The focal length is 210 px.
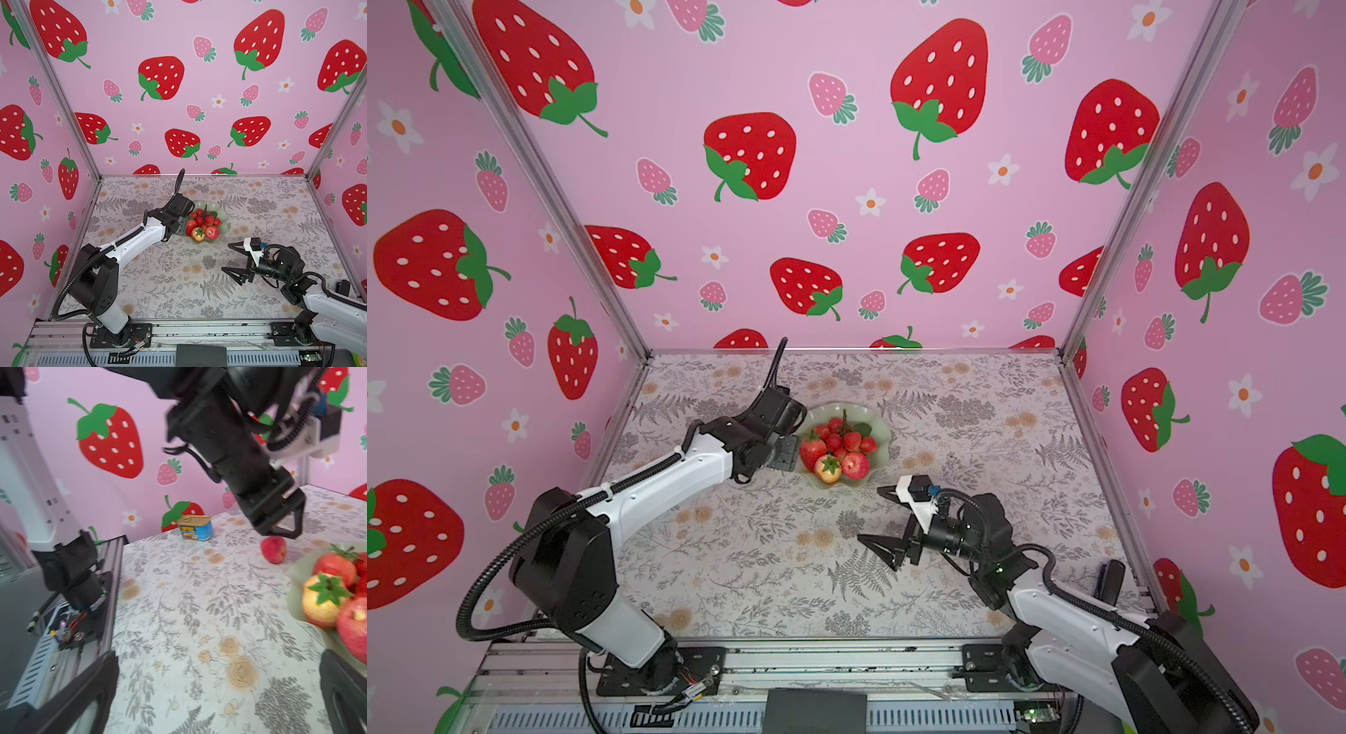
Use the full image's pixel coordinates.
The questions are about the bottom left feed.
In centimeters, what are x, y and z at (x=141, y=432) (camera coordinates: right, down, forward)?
(-11.9, -32.8, 63.2)

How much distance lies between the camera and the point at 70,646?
394mm

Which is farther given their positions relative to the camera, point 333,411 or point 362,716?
point 333,411

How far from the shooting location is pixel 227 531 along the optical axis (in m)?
0.594

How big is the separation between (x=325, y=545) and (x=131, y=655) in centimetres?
43.7

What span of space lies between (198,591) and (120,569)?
0.252 m

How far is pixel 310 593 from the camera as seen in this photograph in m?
0.223

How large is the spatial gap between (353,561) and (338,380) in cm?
60.6

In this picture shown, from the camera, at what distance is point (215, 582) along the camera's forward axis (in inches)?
16.82

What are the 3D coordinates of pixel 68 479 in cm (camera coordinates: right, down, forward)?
(-32.6, -19.6, 66.8)

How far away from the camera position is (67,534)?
37.6 cm

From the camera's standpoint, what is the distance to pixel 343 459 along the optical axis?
1.916ft

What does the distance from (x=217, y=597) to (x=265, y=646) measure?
12.8cm

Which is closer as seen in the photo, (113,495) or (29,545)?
(29,545)

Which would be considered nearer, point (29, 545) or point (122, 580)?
point (29, 545)

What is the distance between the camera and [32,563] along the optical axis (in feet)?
2.428

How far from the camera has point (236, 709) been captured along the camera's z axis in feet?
0.770

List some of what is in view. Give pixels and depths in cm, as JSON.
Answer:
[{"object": "gold-and-blue tin", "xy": [195, 528], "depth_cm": 57.4}, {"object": "green-capped strawberry", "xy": [323, 599], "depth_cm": 20.8}]
